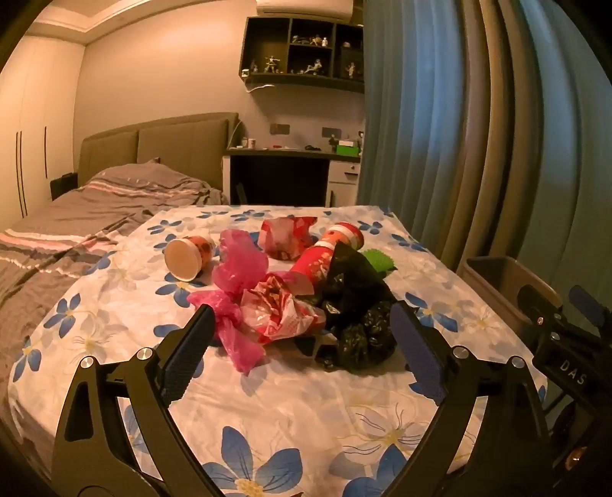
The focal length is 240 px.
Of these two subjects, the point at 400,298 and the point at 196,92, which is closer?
the point at 400,298

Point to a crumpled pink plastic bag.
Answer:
(225, 308)

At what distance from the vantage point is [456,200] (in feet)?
2.009

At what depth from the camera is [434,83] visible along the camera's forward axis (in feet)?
2.008

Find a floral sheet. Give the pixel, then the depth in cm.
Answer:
(268, 413), 17.3 cm

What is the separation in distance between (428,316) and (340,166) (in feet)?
4.405

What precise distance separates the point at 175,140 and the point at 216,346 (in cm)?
191.2

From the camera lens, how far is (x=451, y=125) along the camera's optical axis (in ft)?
1.854

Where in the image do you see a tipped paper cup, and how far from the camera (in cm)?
(187, 256), 34.1 cm

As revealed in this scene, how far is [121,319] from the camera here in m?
0.243

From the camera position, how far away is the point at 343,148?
5.701 feet

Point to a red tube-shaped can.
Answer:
(329, 252)

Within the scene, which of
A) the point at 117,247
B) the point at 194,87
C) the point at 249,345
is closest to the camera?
the point at 249,345

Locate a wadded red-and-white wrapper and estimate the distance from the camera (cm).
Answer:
[275,310], 22.4 cm

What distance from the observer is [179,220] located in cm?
61.3

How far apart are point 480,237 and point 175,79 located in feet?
8.039

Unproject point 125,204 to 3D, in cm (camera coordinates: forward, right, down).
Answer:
(116.6, -115.2, -25.4)

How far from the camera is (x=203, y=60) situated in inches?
58.01

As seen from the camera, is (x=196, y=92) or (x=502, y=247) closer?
(x=502, y=247)

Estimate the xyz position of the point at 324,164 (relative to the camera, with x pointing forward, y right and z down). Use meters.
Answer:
(1.536, 0.143, -0.543)

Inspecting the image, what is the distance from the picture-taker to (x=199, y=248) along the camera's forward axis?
13.99 inches

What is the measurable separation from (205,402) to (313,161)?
1.574 meters
